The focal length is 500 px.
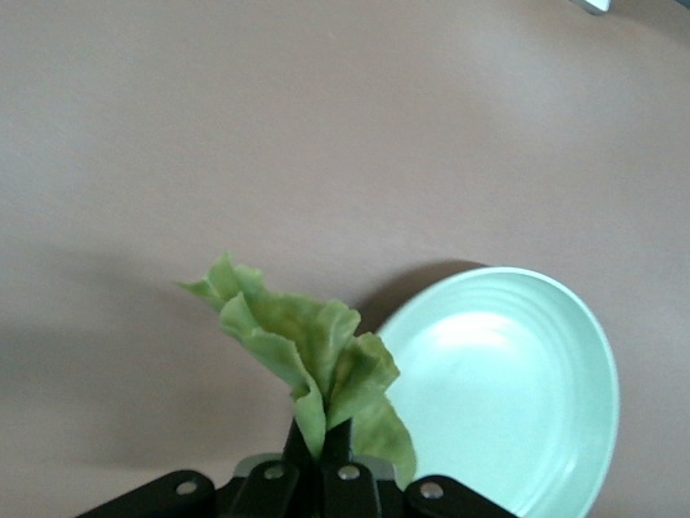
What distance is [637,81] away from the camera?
0.346m

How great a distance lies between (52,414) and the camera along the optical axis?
0.773 feet

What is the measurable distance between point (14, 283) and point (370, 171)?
184 millimetres

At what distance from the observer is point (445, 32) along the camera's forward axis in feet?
0.961

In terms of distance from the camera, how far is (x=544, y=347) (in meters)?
0.322

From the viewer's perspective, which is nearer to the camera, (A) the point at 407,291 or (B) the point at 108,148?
(B) the point at 108,148

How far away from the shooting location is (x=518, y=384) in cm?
31.8

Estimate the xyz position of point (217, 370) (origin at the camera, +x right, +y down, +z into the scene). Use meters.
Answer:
(-0.066, 0.058, 0.261)

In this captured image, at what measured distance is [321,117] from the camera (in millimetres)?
271

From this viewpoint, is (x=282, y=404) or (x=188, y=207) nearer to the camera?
(x=188, y=207)

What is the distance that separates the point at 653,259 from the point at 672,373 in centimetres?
9.3

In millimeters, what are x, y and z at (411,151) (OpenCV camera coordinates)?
(39, -63, 291)

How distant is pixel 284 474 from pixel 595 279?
0.978 feet

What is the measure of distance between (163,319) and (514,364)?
213 mm

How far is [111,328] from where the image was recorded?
0.794 feet

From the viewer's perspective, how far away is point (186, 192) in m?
0.250

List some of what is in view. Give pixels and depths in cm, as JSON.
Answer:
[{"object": "lettuce", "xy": [306, 354], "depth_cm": 14.7}]

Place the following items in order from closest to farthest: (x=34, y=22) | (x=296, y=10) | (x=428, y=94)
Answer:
(x=34, y=22) → (x=296, y=10) → (x=428, y=94)
